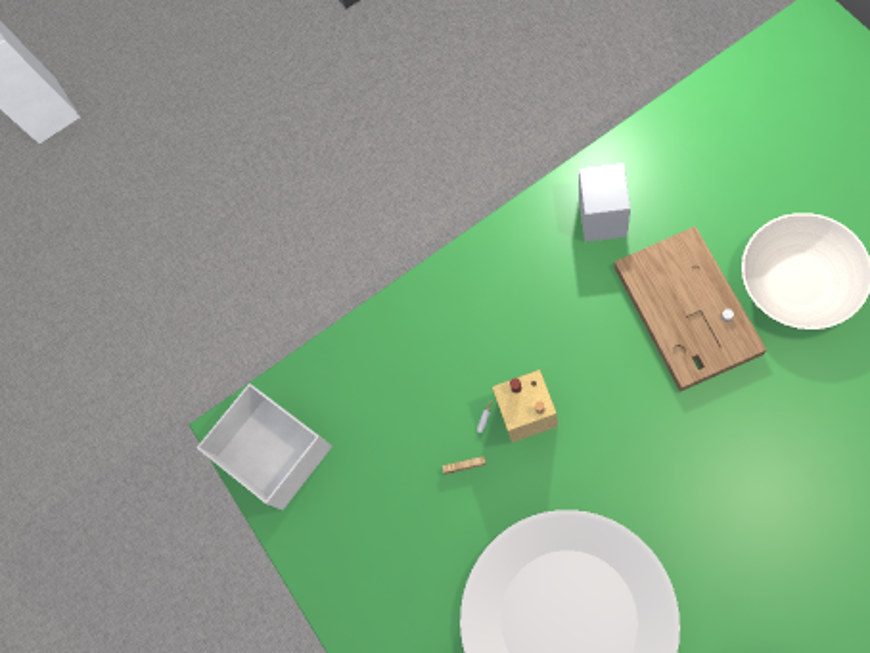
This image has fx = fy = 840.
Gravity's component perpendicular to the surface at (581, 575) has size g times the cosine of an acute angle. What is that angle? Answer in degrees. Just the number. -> 0
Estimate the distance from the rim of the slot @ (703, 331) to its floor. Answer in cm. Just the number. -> 0.6
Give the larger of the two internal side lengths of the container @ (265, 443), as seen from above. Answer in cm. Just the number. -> 11.8
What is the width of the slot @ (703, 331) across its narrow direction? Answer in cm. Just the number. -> 2.2
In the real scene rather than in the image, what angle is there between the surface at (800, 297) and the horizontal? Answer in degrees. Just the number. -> 1
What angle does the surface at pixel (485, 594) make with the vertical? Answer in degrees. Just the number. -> 64
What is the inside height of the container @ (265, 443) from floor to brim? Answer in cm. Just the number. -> 6.0
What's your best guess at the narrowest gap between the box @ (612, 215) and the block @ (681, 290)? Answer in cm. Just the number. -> 3.4
